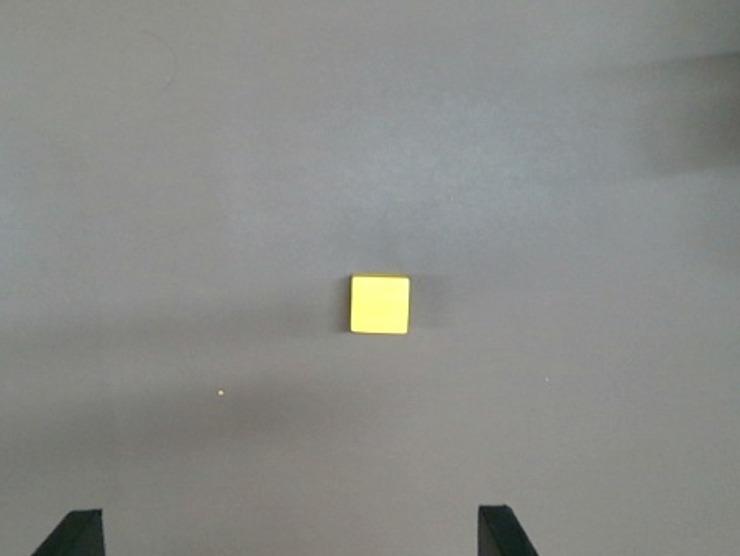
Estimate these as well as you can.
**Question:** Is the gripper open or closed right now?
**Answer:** It's open.

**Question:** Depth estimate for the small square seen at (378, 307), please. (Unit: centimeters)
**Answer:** 55 cm

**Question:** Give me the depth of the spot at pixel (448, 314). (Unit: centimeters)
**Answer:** 60 cm

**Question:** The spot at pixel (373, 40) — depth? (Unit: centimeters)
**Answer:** 58 cm

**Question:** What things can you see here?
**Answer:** A yellow block, a tiny speck, a grey surface and two dark gripper fingertips.

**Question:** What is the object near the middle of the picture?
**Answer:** It looks like a small yellow block with a square top.

